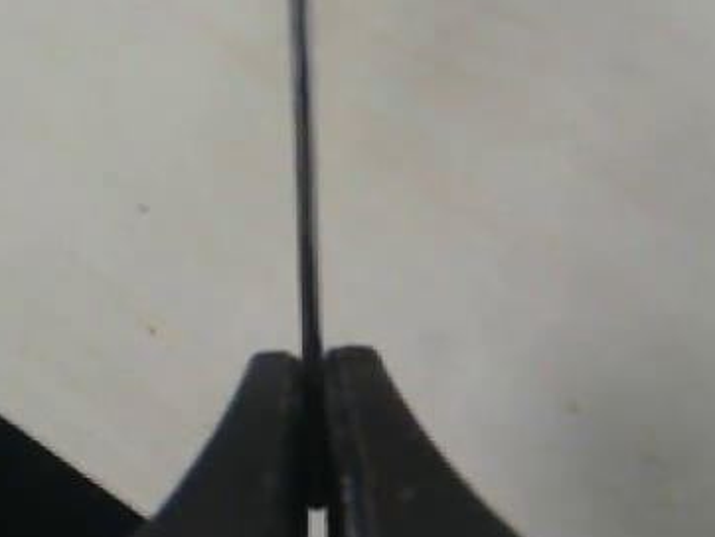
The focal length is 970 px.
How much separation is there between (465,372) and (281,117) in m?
0.055

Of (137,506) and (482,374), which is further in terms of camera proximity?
(137,506)

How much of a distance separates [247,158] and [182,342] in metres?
0.040

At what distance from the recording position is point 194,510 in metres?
0.083

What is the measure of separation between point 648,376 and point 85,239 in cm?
10.4

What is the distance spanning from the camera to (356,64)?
160mm

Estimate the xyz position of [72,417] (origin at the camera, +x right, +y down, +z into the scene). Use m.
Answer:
(-0.058, 0.030, 0.200)

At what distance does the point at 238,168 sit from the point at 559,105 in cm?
5.7

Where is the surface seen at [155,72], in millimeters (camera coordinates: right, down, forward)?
(-36, -35, 169)

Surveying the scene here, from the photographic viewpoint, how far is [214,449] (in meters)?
0.093

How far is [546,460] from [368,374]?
3.07 inches

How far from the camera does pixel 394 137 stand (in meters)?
0.163

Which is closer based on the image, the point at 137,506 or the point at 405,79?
the point at 405,79

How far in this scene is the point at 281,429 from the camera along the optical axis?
96 mm

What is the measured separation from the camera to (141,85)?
0.171 metres

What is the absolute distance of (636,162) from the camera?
155mm

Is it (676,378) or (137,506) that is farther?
(137,506)

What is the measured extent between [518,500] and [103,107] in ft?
0.337

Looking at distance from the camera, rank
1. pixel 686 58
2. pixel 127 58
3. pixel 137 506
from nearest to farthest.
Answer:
pixel 686 58
pixel 127 58
pixel 137 506

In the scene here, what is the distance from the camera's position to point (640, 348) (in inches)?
6.51

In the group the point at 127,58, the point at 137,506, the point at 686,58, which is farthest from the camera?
the point at 137,506

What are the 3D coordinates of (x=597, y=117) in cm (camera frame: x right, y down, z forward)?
(3.8, -2.4, 15.4)

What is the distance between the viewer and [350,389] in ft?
0.342
